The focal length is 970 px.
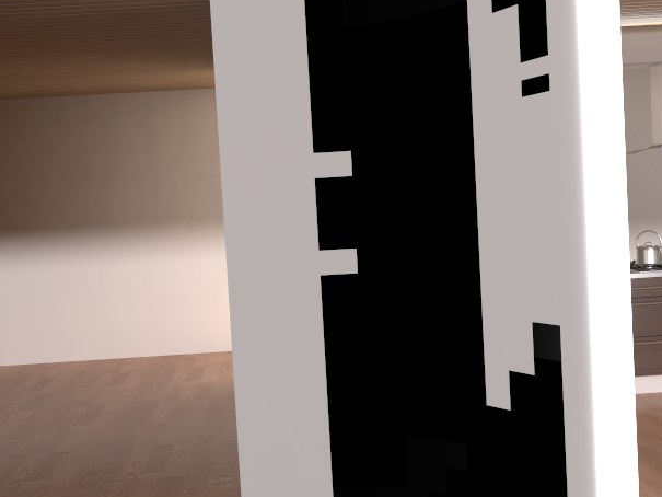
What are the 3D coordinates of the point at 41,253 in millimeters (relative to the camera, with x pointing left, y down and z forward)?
(2955, 50, 9839)

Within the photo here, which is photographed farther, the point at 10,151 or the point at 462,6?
the point at 10,151

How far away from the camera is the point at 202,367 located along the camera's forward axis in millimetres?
9227

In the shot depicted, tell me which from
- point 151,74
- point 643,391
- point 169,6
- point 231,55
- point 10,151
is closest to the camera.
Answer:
point 231,55

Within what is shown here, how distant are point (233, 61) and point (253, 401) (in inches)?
49.2

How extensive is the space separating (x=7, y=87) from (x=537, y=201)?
249 inches

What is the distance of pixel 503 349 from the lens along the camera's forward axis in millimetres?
3641

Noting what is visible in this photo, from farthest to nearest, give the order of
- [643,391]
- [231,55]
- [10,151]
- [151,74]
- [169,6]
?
[10,151] > [151,74] > [643,391] > [169,6] > [231,55]

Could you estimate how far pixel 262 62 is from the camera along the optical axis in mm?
3517

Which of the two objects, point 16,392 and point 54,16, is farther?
point 16,392

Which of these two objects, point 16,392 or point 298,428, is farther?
point 16,392

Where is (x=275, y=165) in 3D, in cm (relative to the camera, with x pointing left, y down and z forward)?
(20, -30, 355)

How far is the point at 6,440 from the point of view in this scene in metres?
6.88

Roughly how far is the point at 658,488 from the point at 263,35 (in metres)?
3.27

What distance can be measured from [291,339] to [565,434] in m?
1.09

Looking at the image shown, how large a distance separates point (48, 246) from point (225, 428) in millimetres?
3866

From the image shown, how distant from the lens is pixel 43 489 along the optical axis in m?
5.69

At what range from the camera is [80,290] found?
32.4 ft

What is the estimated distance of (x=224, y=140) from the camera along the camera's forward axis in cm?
353

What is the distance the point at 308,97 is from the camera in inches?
139

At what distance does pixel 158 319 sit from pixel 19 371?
145 cm

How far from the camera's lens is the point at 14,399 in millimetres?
8257

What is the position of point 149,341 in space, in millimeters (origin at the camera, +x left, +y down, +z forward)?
(1868, 950, 9962)
